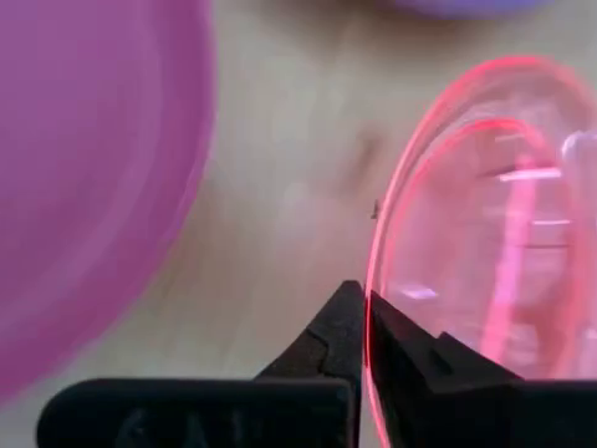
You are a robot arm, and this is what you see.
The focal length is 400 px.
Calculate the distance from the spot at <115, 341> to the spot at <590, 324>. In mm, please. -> They're about 190 mm apart.
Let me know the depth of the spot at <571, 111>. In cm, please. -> It's 16.6 cm away.
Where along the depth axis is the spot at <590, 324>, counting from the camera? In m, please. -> Approximately 0.170 m.
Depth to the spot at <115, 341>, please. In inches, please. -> Around 5.0 in.
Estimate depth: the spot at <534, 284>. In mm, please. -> I'd estimate 161 mm.
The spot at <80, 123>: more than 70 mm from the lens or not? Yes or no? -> yes
